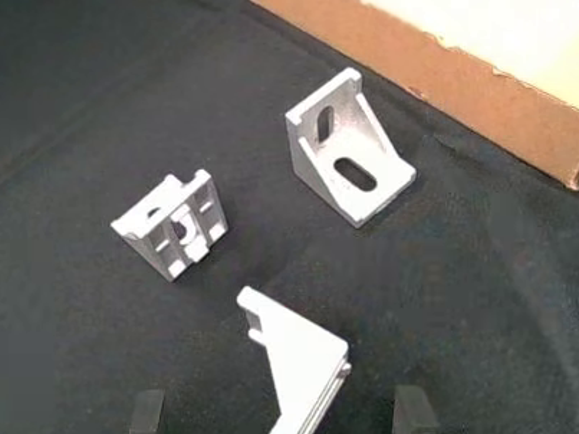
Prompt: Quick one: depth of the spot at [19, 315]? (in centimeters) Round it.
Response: Roughly 23 cm.

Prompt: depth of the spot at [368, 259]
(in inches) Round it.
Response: Roughly 9 in.

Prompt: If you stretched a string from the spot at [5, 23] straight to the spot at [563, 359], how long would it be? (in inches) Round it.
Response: Roughly 13 in.

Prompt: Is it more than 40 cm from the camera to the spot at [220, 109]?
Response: No.

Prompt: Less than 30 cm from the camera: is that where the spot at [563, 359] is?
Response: Yes.

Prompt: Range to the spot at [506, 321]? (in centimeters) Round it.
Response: Roughly 21 cm.

